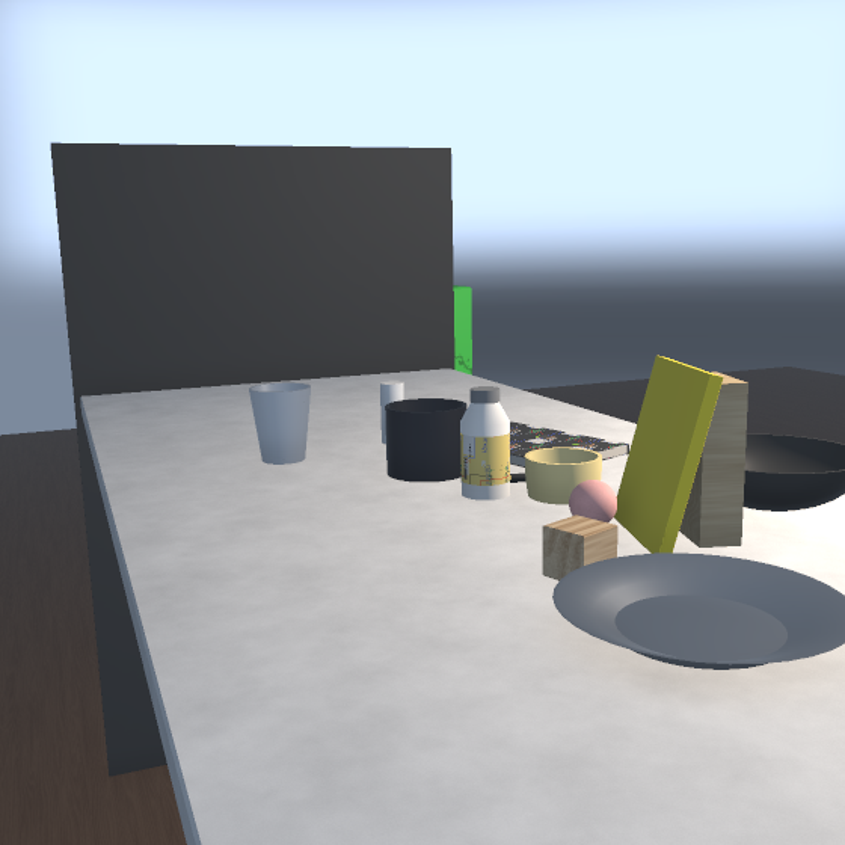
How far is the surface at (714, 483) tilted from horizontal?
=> approximately 90 deg
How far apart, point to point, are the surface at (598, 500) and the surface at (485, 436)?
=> approximately 15.1 centimetres
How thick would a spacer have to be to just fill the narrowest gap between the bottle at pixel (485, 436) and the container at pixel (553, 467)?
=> approximately 1.5 centimetres
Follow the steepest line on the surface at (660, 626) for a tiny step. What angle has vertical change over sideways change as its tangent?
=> approximately 0 deg
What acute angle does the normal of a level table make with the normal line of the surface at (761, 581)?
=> approximately 25 deg
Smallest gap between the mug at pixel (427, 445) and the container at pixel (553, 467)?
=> approximately 5.5 centimetres
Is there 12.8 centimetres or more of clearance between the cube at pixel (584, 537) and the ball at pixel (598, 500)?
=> no
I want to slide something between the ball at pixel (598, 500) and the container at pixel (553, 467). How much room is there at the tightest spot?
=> approximately 5.0 centimetres
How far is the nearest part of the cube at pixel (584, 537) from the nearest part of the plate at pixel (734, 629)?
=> approximately 0.7 centimetres
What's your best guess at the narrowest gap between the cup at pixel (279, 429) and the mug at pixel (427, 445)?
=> approximately 10.9 centimetres
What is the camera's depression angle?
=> approximately 11 deg
